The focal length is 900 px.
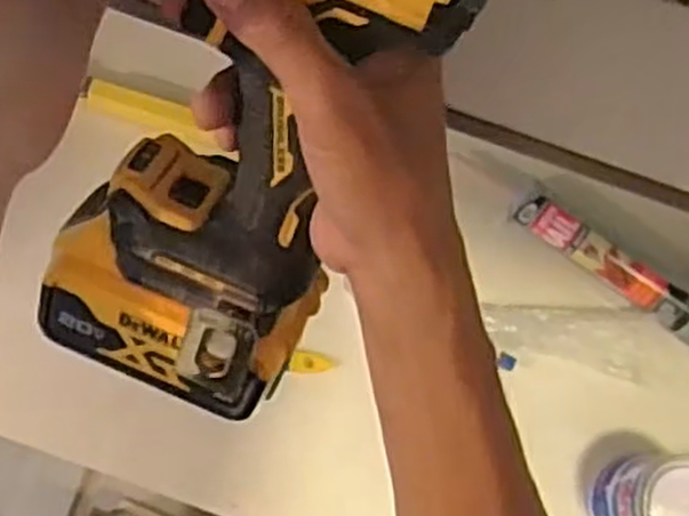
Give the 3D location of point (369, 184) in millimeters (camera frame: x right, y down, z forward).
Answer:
(8, -26, 308)

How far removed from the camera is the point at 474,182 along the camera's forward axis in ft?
3.349

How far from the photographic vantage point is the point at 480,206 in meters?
1.033

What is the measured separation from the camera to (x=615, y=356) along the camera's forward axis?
102.8 cm

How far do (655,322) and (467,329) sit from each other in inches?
29.73

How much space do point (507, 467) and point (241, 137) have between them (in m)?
0.162

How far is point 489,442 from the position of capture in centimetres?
34.5

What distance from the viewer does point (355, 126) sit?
30.4 centimetres

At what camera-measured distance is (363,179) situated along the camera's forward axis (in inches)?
12.12

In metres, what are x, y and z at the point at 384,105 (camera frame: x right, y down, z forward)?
(0.013, -0.052, 0.307)

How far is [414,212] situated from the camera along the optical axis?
12.41 inches

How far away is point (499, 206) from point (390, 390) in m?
0.698

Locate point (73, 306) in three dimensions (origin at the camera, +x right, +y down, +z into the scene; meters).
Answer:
(-0.116, 0.020, 0.379)

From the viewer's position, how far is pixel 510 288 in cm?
104.8

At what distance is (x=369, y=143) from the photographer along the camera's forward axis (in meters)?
0.306
